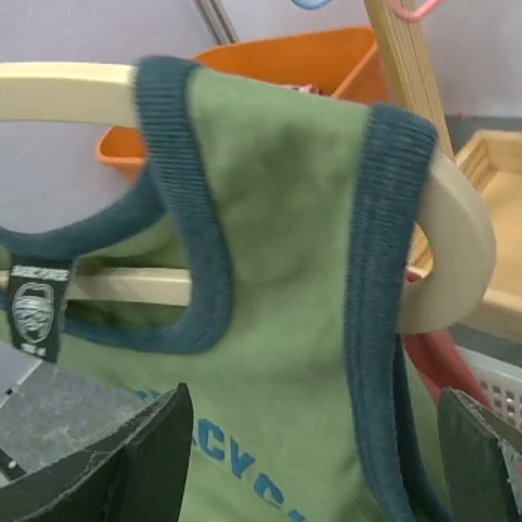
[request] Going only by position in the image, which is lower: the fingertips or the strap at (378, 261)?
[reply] The fingertips
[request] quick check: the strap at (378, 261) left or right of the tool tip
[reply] right
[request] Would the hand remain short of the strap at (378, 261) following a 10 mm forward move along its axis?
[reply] Yes
